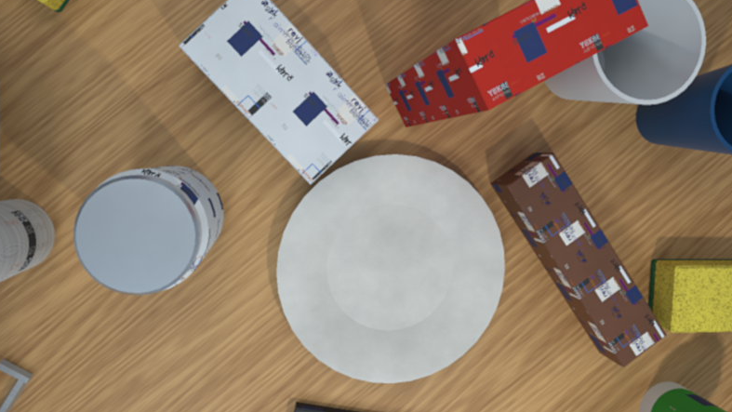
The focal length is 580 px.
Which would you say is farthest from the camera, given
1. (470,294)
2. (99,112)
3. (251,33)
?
(470,294)

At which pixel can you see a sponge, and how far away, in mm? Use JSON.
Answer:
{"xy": [709, 295], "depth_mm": 486}

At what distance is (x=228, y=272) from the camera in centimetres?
45.9

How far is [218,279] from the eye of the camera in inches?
18.05

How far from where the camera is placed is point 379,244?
1.546ft

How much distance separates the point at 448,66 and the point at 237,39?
14.7 cm

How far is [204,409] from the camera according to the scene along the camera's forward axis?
1.529ft

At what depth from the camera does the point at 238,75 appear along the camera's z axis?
1.234 feet

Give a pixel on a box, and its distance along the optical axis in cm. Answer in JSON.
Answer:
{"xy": [519, 48], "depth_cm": 28.4}

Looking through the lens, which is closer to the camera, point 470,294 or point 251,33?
point 251,33

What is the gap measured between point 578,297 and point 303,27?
11.91 inches

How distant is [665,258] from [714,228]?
5.2 cm

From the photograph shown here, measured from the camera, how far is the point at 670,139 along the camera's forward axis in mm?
464

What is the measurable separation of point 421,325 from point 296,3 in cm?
27.6

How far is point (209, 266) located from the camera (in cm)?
45.7

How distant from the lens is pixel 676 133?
44.7cm

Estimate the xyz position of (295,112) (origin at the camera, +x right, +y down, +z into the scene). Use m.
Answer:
(-0.047, -0.062, 0.384)

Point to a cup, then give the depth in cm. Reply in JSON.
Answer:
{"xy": [731, 112], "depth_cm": 45.9}

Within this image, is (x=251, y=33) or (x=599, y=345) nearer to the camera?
(x=251, y=33)

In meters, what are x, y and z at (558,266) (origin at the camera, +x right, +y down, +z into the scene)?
(0.151, 0.047, 0.461)
